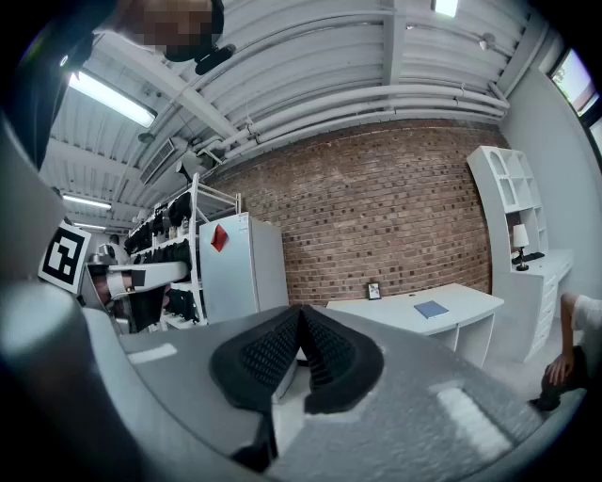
the spot at (257, 191) range from camera (feet) = 5
the spot at (191, 152) or the spot at (402, 141) in front = spot at (402, 141)
camera-to-spot at (230, 154) distance (feet) = 5
depth at the spot at (318, 162) (feet) = 5
the spot at (413, 137) z distance from camera (feet) = 4
